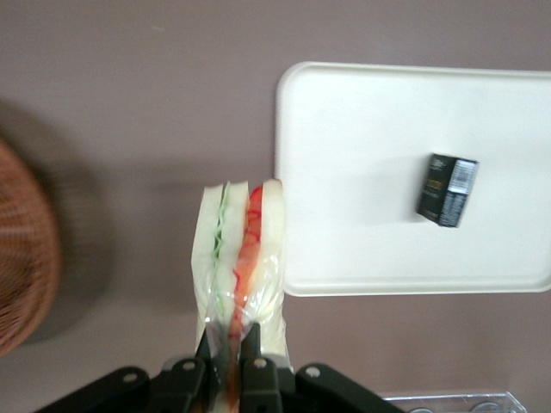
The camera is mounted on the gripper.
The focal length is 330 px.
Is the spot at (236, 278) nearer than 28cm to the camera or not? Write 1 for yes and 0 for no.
1
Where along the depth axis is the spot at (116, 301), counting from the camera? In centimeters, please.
40.6cm
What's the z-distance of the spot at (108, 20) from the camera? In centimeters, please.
33.2cm
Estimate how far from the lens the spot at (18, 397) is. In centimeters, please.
42.8cm
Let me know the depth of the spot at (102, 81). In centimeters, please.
34.5cm
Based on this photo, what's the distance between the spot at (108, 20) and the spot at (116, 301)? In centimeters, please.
31.2cm
